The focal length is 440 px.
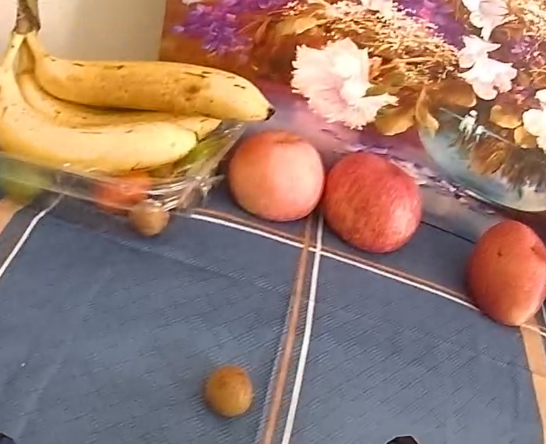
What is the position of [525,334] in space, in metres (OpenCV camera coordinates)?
(0.218, 0.081, 0.314)

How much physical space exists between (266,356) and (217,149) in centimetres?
14.0

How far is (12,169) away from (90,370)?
0.155 m

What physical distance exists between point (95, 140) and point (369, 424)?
0.788ft

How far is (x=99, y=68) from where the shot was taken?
0.273 m

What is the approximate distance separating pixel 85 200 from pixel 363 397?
0.223 meters

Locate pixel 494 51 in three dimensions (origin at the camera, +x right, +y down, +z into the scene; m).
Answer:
(0.185, -0.146, 0.305)

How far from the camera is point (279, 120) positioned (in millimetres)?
361

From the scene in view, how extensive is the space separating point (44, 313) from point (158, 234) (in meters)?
0.097

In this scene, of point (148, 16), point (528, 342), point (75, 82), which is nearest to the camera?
point (75, 82)

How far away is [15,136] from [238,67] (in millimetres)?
182

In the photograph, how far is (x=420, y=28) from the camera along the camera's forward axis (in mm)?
308

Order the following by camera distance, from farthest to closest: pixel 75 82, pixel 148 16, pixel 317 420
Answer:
1. pixel 148 16
2. pixel 75 82
3. pixel 317 420

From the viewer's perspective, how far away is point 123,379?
0.685 feet

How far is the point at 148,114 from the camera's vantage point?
29.5cm

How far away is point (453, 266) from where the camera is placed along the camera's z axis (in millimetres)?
352

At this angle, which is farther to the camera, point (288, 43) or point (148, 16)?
point (148, 16)

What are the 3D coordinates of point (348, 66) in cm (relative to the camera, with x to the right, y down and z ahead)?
(6.4, -12.6, 33.2)

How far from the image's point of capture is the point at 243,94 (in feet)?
0.908

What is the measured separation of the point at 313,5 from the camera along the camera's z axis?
0.310m

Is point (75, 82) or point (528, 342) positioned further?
point (528, 342)

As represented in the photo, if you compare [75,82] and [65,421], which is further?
[75,82]

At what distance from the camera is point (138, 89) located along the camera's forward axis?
0.276 metres
